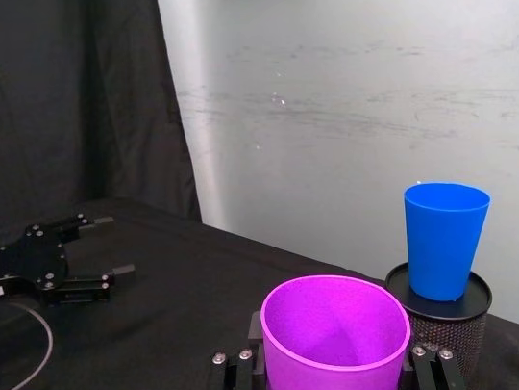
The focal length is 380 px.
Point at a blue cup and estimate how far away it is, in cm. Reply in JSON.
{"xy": [443, 212], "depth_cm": 26.1}
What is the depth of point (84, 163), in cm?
80.9
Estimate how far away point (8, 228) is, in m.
0.709
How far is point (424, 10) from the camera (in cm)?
62.6
